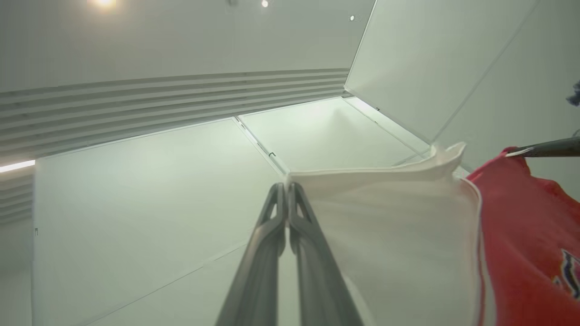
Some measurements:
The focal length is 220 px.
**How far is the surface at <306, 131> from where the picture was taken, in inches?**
Estimated at 59.6 in.

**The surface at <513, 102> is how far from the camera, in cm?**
It's 101.6 cm away.

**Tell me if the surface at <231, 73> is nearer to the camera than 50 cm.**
No

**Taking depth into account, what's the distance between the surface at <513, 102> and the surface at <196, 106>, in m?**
Just about 1.648 m.

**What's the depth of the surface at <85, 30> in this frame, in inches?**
31.1 in, roughly.

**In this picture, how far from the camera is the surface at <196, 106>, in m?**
The camera is 1.297 m from the surface at <196, 106>.

